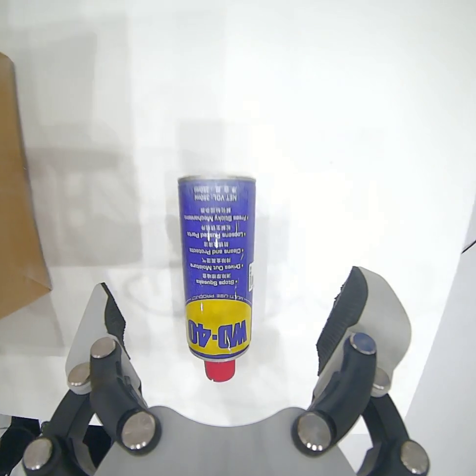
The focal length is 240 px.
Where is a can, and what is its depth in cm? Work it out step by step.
Position in the image: (215, 276)
Endpoints: (183, 279), (252, 279)
Size in the image = 252 - 183 = 69 px
True size ~ 6.1 cm
Depth = focal length * true size / size in the image = 240 * 6.1 / 69 = 21.2 cm
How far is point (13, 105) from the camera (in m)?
0.192
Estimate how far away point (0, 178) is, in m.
0.188
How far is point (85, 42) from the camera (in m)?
0.198
